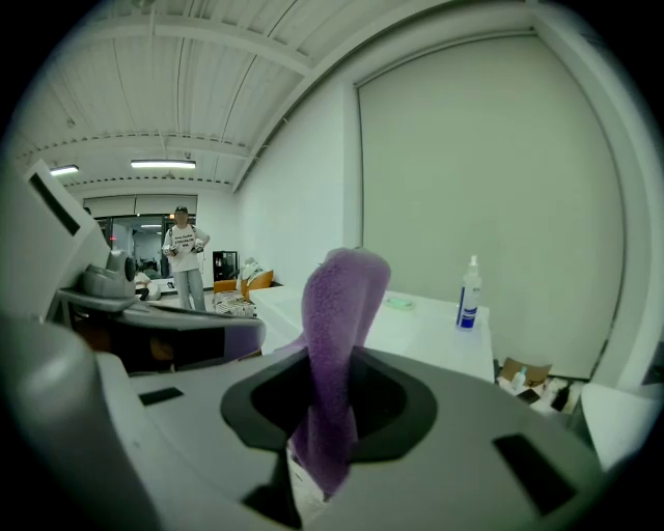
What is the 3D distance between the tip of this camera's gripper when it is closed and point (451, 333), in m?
0.50

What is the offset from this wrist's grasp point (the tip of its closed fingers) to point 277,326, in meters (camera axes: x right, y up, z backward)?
(-0.233, -0.201, -0.526)

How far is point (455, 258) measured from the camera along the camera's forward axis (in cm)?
65.1

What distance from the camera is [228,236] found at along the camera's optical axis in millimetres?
3559

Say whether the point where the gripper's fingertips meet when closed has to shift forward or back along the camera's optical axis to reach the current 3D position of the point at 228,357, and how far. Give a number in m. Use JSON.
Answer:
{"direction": "back", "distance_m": 0.028}

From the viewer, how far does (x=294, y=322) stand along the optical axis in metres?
0.47

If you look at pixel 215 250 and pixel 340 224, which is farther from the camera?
pixel 215 250

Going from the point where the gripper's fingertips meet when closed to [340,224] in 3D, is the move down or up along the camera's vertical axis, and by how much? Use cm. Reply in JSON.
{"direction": "up", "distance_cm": 32.5}

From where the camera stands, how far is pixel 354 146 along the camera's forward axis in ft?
3.22

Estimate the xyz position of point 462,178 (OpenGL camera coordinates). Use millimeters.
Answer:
(636, 437, -582)

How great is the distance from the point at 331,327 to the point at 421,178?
966 millimetres

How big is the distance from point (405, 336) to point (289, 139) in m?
2.09

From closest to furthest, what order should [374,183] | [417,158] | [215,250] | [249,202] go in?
[417,158], [374,183], [249,202], [215,250]

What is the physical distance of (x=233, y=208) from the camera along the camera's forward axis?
3.58 m

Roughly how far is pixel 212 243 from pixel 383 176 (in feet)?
13.59

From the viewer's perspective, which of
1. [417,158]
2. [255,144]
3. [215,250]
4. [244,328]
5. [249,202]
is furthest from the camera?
[215,250]

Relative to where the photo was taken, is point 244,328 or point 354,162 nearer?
point 244,328

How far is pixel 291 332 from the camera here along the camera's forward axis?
0.46 m

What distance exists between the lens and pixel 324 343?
0.09 m

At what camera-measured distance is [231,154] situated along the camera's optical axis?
2016mm

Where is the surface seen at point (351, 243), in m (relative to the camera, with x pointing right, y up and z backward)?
(0.117, 0.158, -1.007)

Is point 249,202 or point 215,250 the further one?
point 215,250

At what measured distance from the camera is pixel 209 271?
10.943 ft

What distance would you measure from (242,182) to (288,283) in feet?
10.54

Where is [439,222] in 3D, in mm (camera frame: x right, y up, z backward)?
(543, 231, -697)

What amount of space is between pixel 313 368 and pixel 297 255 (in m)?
1.31

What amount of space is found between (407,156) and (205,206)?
446.4 cm
